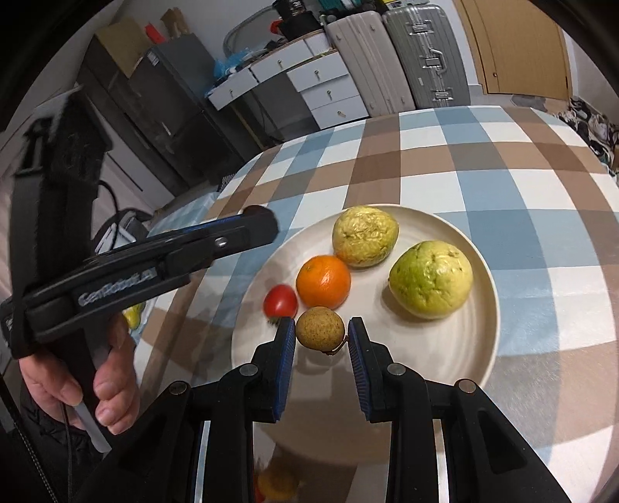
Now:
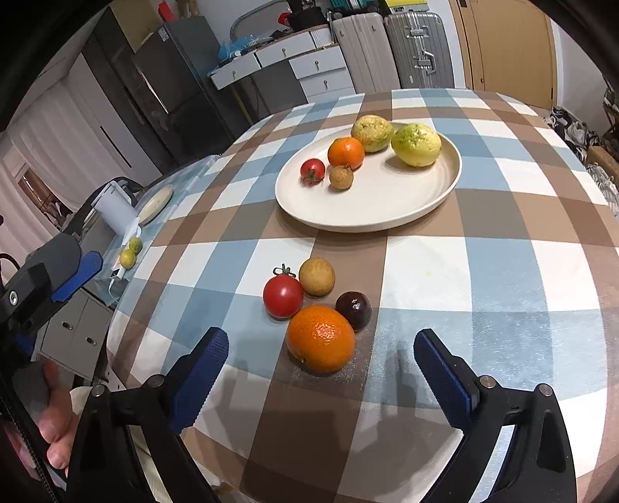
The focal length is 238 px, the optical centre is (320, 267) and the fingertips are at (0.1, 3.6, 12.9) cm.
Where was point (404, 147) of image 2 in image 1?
[409, 301]
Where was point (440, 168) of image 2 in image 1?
[465, 313]
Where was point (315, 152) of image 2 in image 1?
[290, 257]
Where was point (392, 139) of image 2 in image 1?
[391, 278]
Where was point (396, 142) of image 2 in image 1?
[397, 288]
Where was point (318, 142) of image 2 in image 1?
[295, 241]
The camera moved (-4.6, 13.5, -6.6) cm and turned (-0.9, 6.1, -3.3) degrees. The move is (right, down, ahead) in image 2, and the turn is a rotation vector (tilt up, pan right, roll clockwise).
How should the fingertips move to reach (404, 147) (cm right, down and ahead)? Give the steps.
In image 1: (409, 301)
Lens distortion: too large to triangulate
Estimated depth ≈ 19.7 cm
Right of the camera ≈ 8.1 cm
Down from the camera ≈ -11.5 cm
Offset = (right, down, depth) − fingertips = (8.1, -11.5, 19.7) − (0.1, 3.6, 12.9) = (8.0, -15.1, 6.8) cm
Would the fingertips close on that exact spot? no
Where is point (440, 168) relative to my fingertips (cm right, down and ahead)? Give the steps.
In image 1: (465, 313)
Lens distortion: too large to triangulate
Estimated depth ≈ 20.3 cm
Right of the camera ≈ 12.1 cm
Down from the camera ≈ -10.0 cm
Offset = (right, down, depth) − fingertips = (12.1, -10.0, 20.3) − (0.1, 3.6, 12.9) = (12.0, -13.6, 7.4) cm
Would the fingertips close on that exact spot? no
